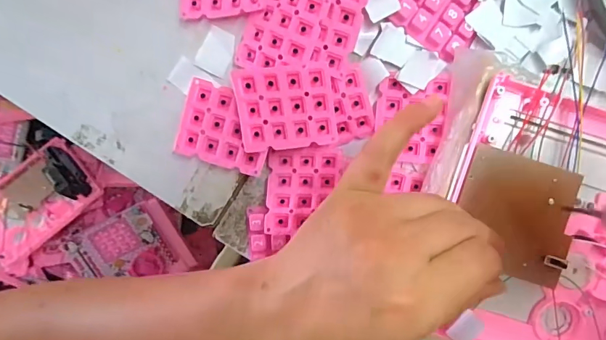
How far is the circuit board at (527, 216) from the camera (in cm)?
25.0
